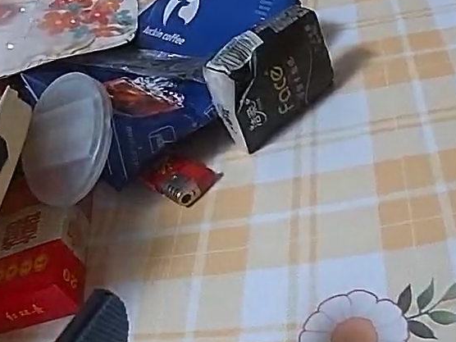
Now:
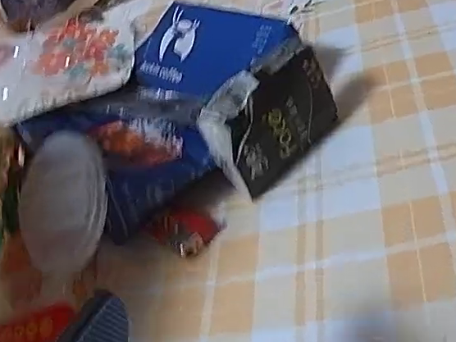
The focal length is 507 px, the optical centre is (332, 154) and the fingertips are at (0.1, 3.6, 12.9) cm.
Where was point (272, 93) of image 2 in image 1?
[275, 50]
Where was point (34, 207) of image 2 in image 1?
[37, 145]
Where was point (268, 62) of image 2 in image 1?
[272, 24]
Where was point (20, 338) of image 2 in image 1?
[13, 277]
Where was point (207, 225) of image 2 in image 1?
[204, 174]
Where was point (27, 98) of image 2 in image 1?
[32, 53]
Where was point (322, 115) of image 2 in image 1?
[320, 78]
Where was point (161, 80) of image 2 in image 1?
[164, 43]
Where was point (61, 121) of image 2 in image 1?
[66, 73]
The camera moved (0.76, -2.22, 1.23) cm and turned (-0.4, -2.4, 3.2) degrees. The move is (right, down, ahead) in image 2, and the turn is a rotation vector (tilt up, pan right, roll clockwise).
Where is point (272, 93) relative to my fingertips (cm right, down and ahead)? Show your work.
In image 1: (275, 50)
Lens distortion: small
Without the rotation = (275, 50) rotated by (0.4, 2.4, -3.2) degrees = (291, 49)
Parallax in y = 49 - 93 = -44 px
Pixels from centre = 49 - 154 = -105 px
Depth = (focal length × move down - pixels from centre × move ahead) / parallax = (507 × (-2.22) - (-105) × 1.23) / (-44) = (-1125.54 - (-129.15)) / (-44) = -996.39 / (-44) = 22.6 cm
Right of the camera = (x - centre x) × depth / focal length = (272 - 332) × 22.6 / 507 = -2.7 cm
Down from the camera = (y - centre y) × depth / focal length = (93 - 154) × 22.6 / 507 = -2.7 cm
From the fingertips = (right, down, depth) - fingertips = (-2.7, -2.7, 22.6) - (0.1, 3.6, 12.9) = (-2.8, -6.3, 9.7) cm
Between the fingers? no
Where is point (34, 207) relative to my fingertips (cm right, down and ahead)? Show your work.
In image 1: (37, 145)
Lens distortion: too large to triangulate
Depth ≈ 21.0 cm
Right of the camera ≈ -14.1 cm
Down from the camera ≈ 2.5 cm
From the fingertips = (right, down, depth) - fingertips = (-14.1, 2.5, 21.0) - (0.1, 3.6, 12.9) = (-14.2, -1.1, 8.1) cm
Between the fingers? no
